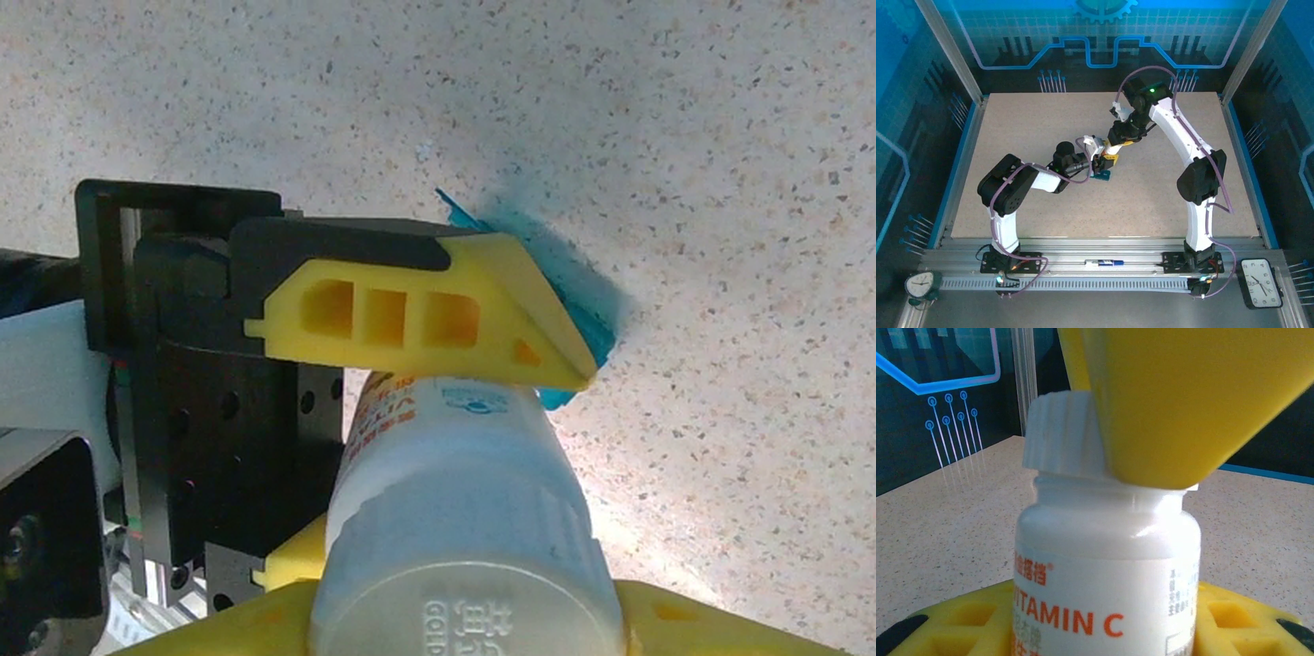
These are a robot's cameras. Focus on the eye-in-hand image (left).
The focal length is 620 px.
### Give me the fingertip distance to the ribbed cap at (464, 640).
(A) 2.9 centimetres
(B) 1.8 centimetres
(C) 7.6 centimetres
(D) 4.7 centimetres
(B) 1.8 centimetres

